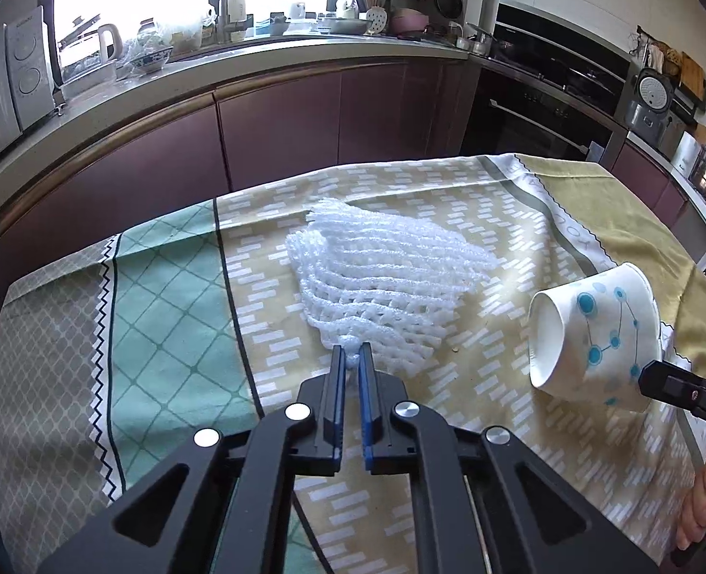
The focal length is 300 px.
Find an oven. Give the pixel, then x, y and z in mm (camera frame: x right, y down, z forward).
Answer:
(538, 102), at (930, -904, 1041)

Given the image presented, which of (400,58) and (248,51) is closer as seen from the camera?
(248,51)

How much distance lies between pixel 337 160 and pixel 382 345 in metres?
0.714

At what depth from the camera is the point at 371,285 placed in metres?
0.145

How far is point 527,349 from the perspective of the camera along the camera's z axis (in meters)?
0.151

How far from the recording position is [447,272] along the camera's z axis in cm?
15.6

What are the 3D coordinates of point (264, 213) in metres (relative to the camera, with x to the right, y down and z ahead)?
(-0.063, -0.052, 0.200)

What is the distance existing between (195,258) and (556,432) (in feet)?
0.799

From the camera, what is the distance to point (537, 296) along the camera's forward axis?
0.134 metres

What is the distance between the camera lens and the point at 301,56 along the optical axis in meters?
0.446

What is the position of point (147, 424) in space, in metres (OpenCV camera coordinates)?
(-0.099, 0.068, 0.106)

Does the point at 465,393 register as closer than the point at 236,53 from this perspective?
Yes

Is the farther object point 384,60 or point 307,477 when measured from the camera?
point 384,60

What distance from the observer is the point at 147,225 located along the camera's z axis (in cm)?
18.3

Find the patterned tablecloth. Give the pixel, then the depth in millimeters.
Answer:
(164,314), 146 millimeters

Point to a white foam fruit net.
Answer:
[384,280]

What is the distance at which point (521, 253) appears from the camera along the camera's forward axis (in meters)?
0.202

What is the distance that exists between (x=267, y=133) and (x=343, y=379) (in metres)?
0.552

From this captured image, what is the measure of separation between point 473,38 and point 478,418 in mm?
2012

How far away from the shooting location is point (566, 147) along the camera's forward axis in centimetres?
107.6
